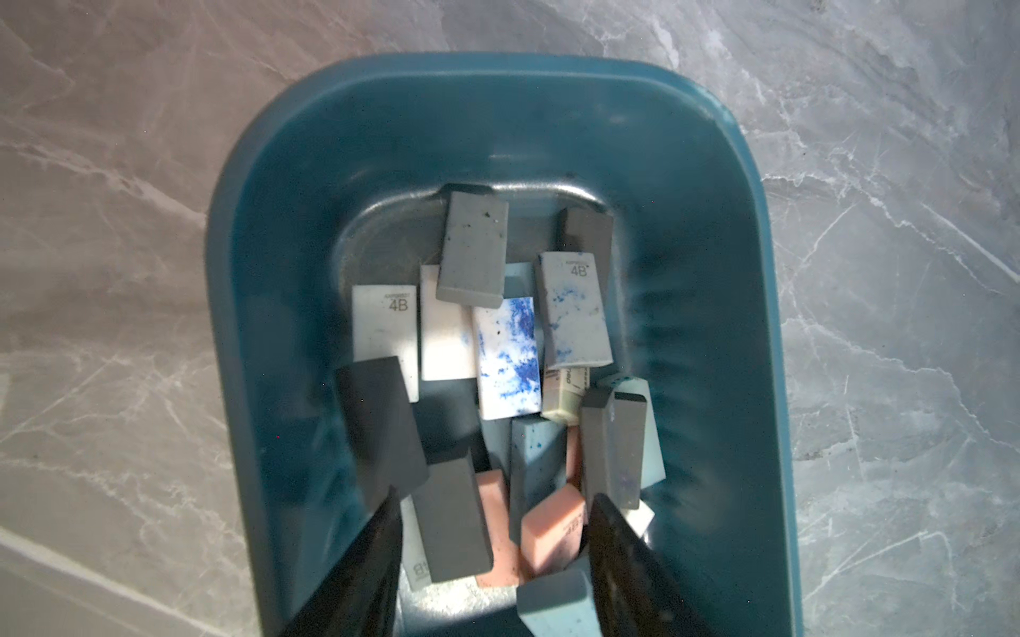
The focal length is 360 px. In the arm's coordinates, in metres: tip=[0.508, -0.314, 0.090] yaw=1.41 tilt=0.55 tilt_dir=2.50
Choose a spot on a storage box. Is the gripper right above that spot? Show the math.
Storage box: pixel (707, 330)
Going straight down, the gripper lands at: (468, 456)
Offset right in the image ≈ 0.093 m
Offset up in the image ≈ 0.044 m
Image right, in the arm's axes = (cos(yaw), sin(yaw)) = (cos(1.41), sin(1.41)) = (0.160, 0.987)
Image up, in the arm's axes = (-sin(yaw), cos(yaw)) = (-0.987, 0.160)
Move = offset right * image right + offset up * image up = 0.093 * (0.160, 0.987) + 0.044 * (-0.987, 0.160) = (-0.029, 0.099) m
New position = tip + move = (0.508, -0.314) + (-0.029, 0.099) = (0.479, -0.215) m
Distance to move = sqrt((-0.029)^2 + 0.099^2) = 0.103 m
Lined up (within 0.02 m)? 0.103 >= 0.02, so no
